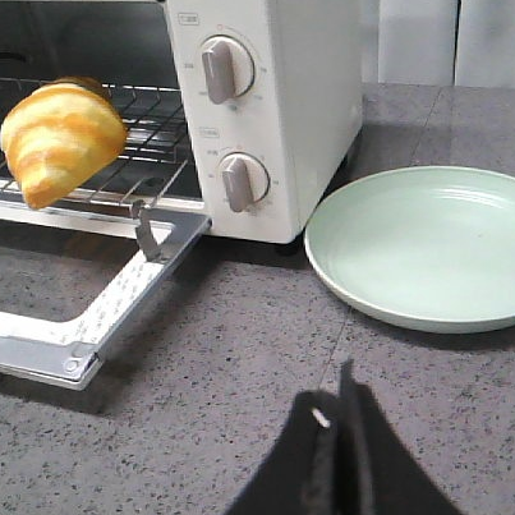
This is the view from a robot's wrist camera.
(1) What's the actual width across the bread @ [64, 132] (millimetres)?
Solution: Best guess: 77 mm.
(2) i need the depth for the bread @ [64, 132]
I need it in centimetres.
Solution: 41.2 cm, roughly.
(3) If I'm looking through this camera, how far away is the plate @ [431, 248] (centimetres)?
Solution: Roughly 47.0 cm from the viewpoint.
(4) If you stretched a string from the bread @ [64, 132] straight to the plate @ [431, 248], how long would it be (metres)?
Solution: That's roughly 0.266 m.
